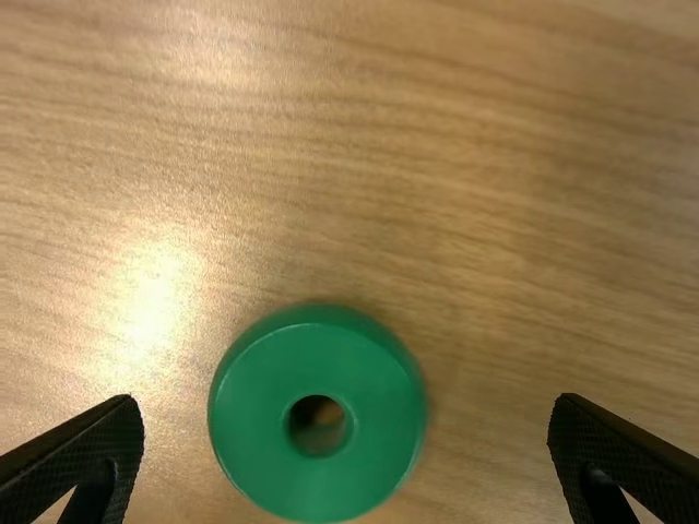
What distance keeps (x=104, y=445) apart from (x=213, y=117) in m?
0.085

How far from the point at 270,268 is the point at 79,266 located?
0.184 ft

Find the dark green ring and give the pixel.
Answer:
(252, 430)

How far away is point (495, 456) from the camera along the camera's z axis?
0.413 ft

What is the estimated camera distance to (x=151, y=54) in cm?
11.7

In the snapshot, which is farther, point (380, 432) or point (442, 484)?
point (442, 484)

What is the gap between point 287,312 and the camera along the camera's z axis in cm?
11.1

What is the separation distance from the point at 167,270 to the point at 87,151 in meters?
0.040

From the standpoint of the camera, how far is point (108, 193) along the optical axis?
12.0cm

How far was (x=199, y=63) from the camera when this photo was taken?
11.7 cm

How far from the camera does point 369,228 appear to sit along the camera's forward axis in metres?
0.120

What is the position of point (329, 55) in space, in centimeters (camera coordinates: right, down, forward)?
(-0.4, -5.7, 11.6)

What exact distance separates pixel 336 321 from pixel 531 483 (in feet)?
0.265

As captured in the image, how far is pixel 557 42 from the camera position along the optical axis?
0.115m

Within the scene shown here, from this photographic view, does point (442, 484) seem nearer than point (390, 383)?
No

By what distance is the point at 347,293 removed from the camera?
12.2cm

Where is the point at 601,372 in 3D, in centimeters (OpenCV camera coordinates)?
(7.6, 3.2, 12.3)
